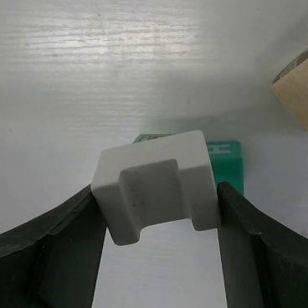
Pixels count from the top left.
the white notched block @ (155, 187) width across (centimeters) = 4.5
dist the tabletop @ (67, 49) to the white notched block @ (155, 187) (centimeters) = 10.7
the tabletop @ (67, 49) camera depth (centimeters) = 18.8
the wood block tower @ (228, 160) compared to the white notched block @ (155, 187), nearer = white notched block
